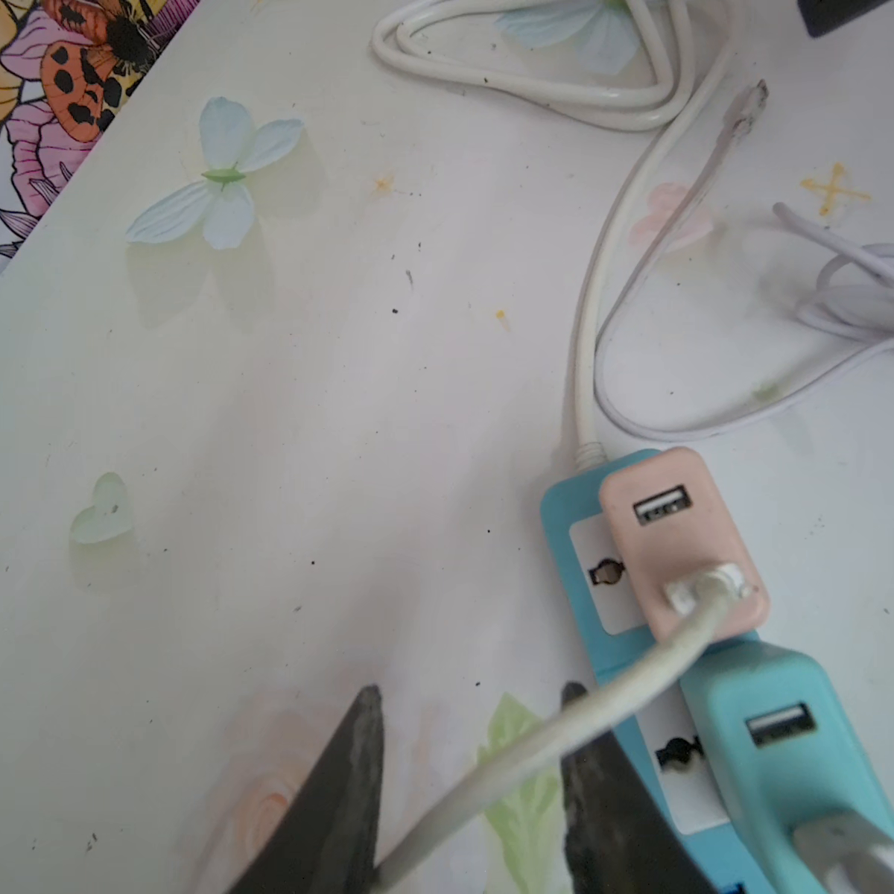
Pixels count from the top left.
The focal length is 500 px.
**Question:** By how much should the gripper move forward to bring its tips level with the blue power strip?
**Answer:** roughly 74 mm

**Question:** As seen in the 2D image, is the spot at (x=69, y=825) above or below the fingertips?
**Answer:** below

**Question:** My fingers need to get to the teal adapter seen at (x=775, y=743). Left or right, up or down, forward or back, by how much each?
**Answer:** 61 mm to the right, 11 mm down, 2 mm forward

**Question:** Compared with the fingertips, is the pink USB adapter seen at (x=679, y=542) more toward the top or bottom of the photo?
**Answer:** top

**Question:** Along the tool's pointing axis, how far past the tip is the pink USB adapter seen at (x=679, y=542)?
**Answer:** roughly 33 mm

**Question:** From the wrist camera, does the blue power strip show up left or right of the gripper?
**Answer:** right

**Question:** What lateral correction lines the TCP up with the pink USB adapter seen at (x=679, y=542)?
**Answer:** 48 mm to the right

